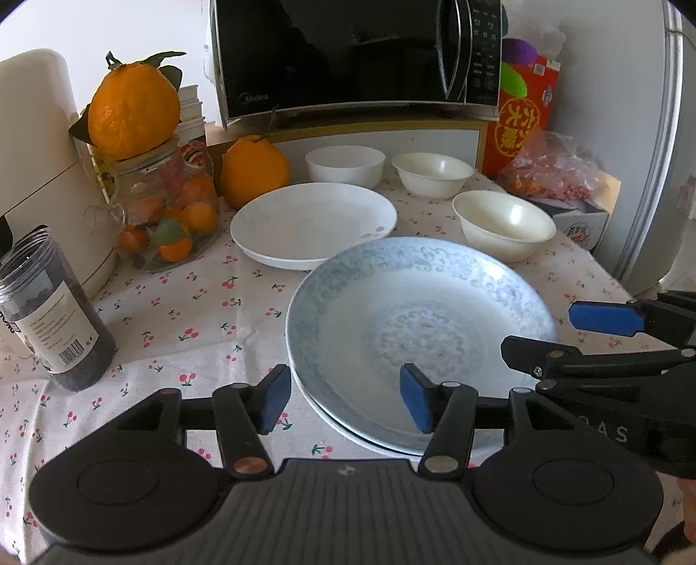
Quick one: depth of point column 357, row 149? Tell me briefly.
45.6 centimetres from the camera.
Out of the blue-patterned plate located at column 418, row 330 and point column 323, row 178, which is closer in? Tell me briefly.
Going with the blue-patterned plate located at column 418, row 330.
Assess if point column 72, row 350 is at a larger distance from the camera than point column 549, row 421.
Yes
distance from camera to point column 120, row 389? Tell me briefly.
Its depth is about 20.0 centimetres.
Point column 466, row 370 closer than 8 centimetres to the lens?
No
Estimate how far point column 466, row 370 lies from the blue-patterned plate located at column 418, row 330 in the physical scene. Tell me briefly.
Approximately 4.7 centimetres.
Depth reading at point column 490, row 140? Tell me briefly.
65.9 centimetres or so.
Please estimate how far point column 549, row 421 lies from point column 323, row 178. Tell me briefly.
Roughly 38.5 centimetres in a straight line.
